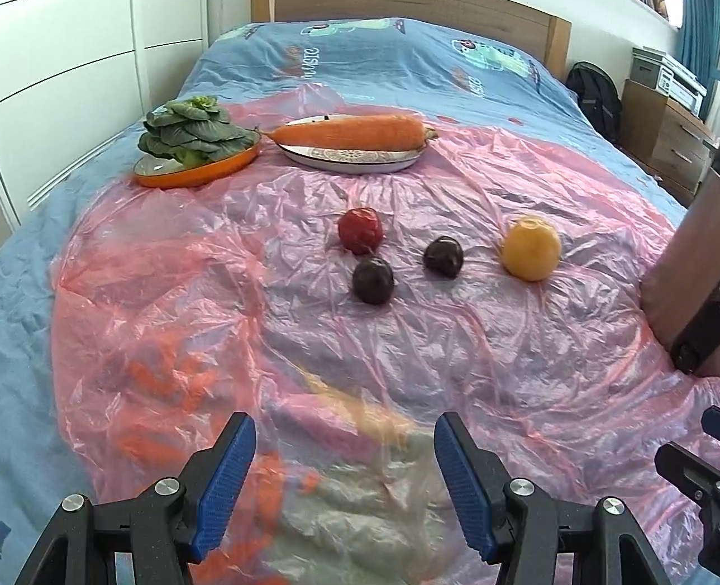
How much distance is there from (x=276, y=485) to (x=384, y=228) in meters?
0.205

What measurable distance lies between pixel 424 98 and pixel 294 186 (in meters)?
0.586

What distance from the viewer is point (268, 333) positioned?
7.35 inches

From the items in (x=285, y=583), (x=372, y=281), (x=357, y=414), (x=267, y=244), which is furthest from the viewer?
(x=267, y=244)

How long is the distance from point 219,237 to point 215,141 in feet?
0.639

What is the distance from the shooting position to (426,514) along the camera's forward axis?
12.4cm

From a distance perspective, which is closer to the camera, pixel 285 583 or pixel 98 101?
pixel 285 583

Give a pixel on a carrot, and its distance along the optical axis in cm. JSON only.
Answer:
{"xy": [352, 137], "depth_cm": 37.1}

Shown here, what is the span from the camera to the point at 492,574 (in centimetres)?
10.1

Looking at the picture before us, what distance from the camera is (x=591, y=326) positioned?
0.698ft

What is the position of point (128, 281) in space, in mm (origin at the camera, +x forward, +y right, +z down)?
(197, -158, -11)

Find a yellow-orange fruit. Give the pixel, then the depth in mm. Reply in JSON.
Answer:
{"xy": [532, 247], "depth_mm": 233}

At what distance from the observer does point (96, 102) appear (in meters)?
0.722

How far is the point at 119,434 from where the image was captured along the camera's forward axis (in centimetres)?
12.4

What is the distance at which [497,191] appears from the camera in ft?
1.083

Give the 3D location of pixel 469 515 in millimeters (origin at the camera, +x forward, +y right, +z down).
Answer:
(71, 29, 56)

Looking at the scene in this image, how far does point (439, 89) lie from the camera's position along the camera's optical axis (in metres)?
0.862

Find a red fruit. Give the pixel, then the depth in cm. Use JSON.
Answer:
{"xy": [360, 229], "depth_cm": 24.3}

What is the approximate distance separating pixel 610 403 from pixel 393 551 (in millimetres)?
160
